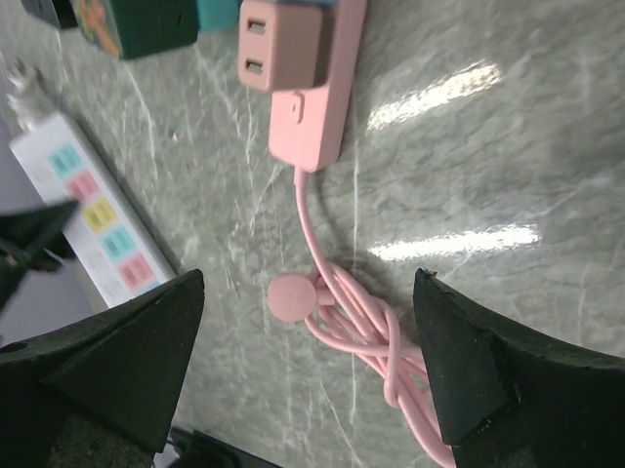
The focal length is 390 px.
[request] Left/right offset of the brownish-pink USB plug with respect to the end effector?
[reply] From here, 1.5 cm left.
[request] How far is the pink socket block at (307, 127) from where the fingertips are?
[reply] approx 12.3 cm
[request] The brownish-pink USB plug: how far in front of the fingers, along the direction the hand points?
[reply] The brownish-pink USB plug: 10.2 cm.
